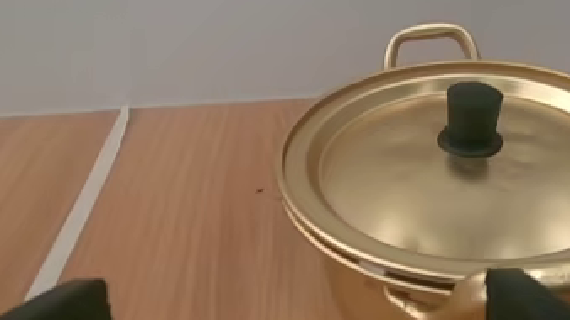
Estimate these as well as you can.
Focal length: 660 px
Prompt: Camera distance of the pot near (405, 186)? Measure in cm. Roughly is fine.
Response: 27 centimeters.

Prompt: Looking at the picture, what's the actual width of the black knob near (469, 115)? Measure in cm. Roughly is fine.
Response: 2 centimeters.

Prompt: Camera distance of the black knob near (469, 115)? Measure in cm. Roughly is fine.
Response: 27 centimeters.

